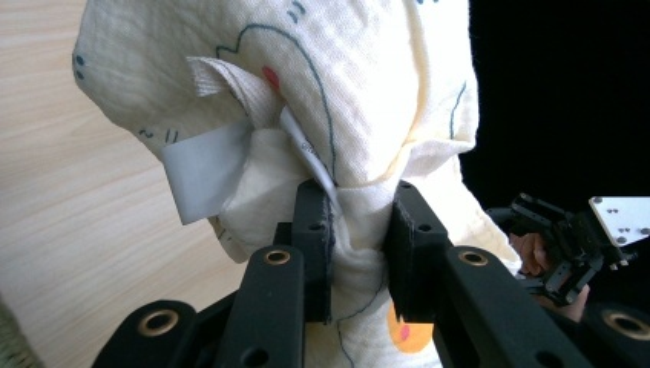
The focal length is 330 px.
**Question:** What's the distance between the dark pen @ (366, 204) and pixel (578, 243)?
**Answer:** I can't tell, because I don't see any dark pen.

**Question:** Do you have the cloth in sight? Return a boolean.
**Answer:** true

